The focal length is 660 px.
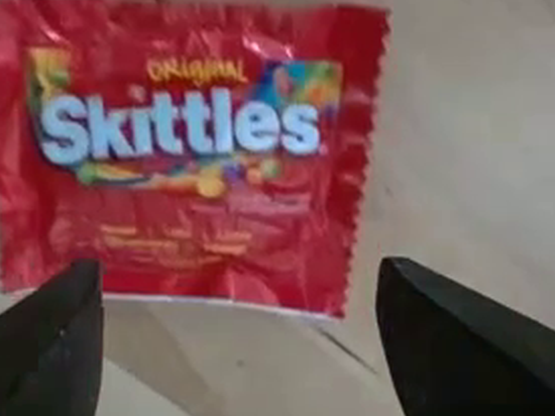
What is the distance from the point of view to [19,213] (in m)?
0.142

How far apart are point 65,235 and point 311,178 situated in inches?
2.19

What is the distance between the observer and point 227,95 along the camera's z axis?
127 millimetres

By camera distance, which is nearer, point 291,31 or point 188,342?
point 291,31

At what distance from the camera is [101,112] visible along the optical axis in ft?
0.421

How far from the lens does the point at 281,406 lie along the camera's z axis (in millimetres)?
185

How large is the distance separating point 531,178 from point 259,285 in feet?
0.209

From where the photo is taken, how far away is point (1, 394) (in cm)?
6.0

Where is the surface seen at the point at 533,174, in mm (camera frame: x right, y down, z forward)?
(54, -7, 148)

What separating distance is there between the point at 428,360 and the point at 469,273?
0.070m

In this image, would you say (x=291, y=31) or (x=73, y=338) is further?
(x=291, y=31)

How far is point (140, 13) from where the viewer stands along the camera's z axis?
0.393 ft

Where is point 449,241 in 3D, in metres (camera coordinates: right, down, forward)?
(0.039, 0.007, 0.157)

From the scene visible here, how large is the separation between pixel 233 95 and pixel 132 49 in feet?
0.070

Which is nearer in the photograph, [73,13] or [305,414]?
[73,13]

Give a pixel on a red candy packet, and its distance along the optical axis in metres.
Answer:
[180,146], 0.131 metres

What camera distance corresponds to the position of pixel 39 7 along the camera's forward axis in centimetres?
12.0

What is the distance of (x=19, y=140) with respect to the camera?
0.436 feet
